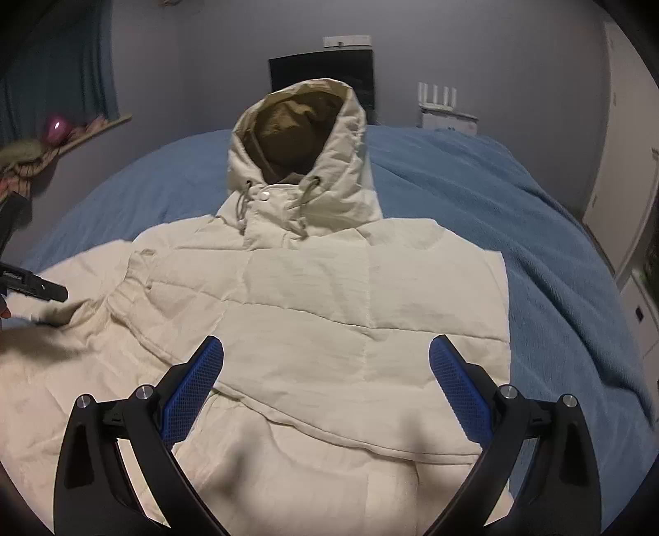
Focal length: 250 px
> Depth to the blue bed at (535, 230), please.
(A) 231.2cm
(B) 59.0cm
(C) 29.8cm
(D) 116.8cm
C
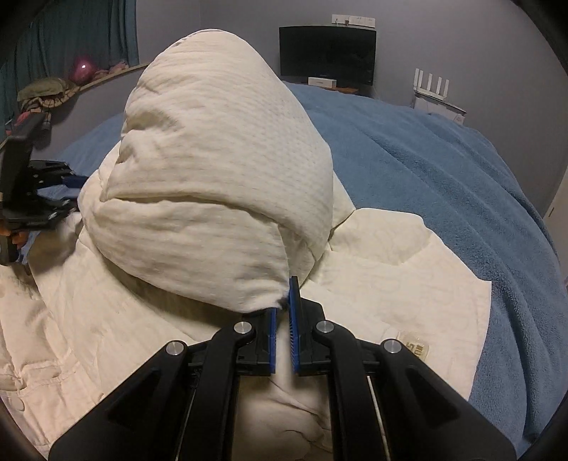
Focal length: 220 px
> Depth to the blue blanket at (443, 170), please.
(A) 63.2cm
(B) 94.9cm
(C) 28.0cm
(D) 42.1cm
C
